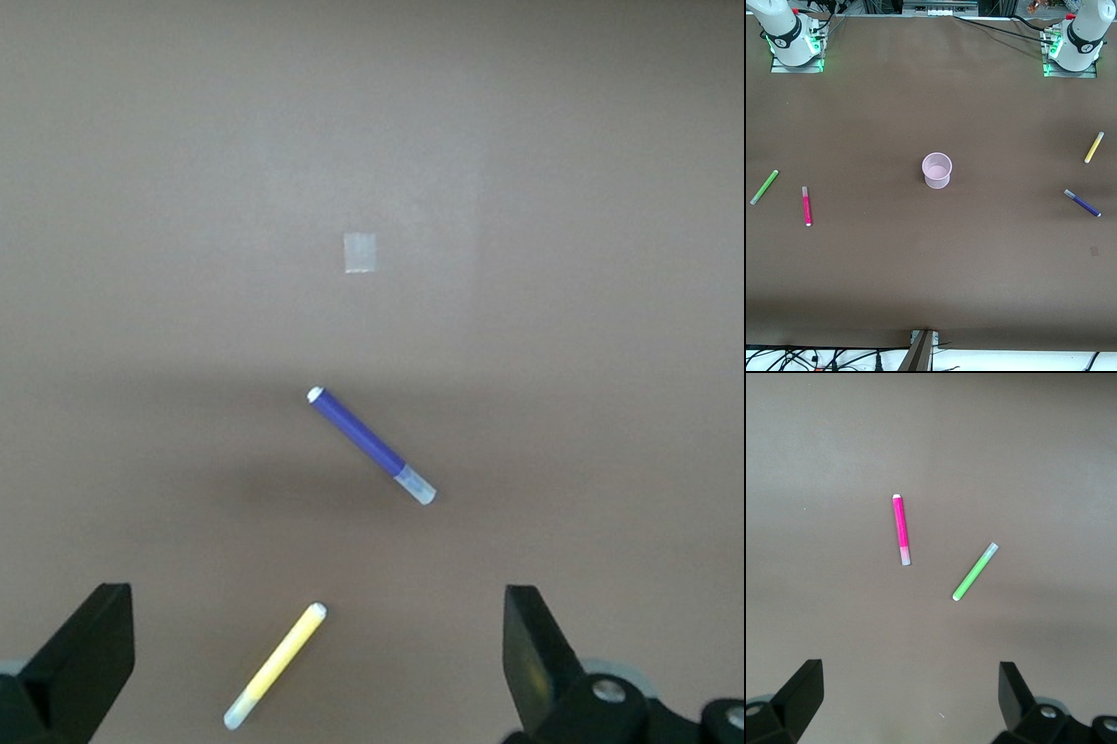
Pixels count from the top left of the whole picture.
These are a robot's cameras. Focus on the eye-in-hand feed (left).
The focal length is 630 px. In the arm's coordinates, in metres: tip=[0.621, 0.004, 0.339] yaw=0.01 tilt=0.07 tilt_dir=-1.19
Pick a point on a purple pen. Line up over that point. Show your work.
Purple pen: pixel (371, 444)
Where the gripper would land: (335, 373)
Offset right in the image ≈ 0.026 m
Offset up in the image ≈ -0.057 m
Image right, in the arm's axes = (cos(yaw), sin(yaw)) = (cos(0.01), sin(0.01)) = (1.000, 0.010)
Image up, in the arm's axes = (-sin(yaw), cos(yaw)) = (-0.010, 1.000)
Move = offset right × image right + offset up × image up = 0.026 × (1.000, 0.010) + (-0.057) × (-0.010, 1.000) = (0.027, -0.057) m
New position = tip + move = (0.621, 0.004) + (0.027, -0.057) = (0.648, -0.053) m
Length of the move = √(0.027² + (-0.057)²) = 0.063 m
Already lined up (within 0.02 m)? 0.063 ≥ 0.02, so no
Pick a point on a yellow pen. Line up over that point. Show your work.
Yellow pen: pixel (275, 667)
Where the gripper would land: (335, 373)
Offset right in the image ≈ -0.057 m
Offset up in the image ≈ -0.246 m
Image right, in the arm's axes = (cos(yaw), sin(yaw)) = (cos(0.01), sin(0.01)) = (1.000, 0.010)
Image up, in the arm's axes = (-sin(yaw), cos(yaw)) = (-0.010, 1.000)
Move = offset right × image right + offset up × image up = -0.057 × (1.000, 0.010) + (-0.246) × (-0.010, 1.000) = (-0.055, -0.247) m
New position = tip + move = (0.621, 0.004) + (-0.055, -0.247) = (0.566, -0.243) m
Length of the move = √((-0.055)² + (-0.247)²) = 0.253 m
Already lined up (within 0.02 m)? 0.253 ≥ 0.02, so no
